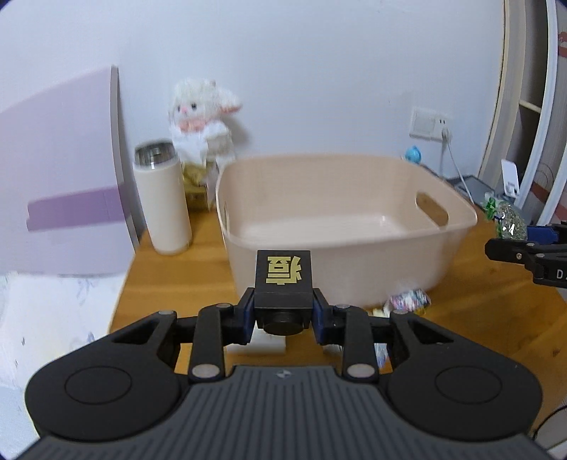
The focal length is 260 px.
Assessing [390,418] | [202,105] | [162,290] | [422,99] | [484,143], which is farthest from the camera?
[484,143]

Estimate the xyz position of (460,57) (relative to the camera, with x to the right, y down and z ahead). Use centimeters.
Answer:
(53.6, -53.0, 54.1)

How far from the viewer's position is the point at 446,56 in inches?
21.32

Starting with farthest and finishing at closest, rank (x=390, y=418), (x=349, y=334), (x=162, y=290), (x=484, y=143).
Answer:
(x=484, y=143) > (x=162, y=290) > (x=349, y=334) > (x=390, y=418)

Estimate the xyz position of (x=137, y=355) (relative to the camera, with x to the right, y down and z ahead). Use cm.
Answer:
(-4.1, 3.5, 6.0)

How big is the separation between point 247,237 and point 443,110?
70.9 centimetres

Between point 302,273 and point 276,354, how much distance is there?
14.3cm

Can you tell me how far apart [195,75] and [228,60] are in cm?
8.4

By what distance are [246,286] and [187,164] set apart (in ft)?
1.009

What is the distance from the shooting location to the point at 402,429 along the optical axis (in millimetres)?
38

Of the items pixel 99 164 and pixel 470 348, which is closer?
pixel 470 348

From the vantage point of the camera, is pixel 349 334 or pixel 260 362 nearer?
pixel 349 334

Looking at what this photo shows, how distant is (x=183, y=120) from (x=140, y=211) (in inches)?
11.38

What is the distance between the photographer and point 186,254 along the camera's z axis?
0.361 m

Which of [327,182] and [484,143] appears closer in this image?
[327,182]

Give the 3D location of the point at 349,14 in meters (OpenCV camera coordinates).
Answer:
(0.157, -0.525, 0.468)

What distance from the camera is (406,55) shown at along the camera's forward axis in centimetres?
54.0

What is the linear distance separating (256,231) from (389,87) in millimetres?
540

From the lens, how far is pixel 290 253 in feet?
0.510

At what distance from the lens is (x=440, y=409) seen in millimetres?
40

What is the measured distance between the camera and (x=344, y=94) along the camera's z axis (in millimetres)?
596

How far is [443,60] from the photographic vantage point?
54.9 cm

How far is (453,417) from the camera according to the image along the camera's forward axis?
0.037m
